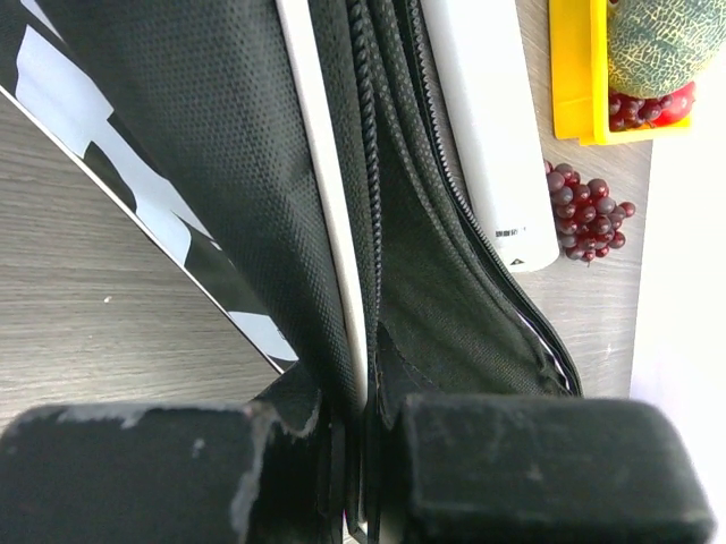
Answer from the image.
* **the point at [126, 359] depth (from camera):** 22.0cm
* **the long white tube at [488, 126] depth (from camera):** 34.5cm
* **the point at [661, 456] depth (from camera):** 3.2cm
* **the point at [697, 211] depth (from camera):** 75.4cm
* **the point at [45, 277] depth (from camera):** 19.5cm
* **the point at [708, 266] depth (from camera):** 74.0cm
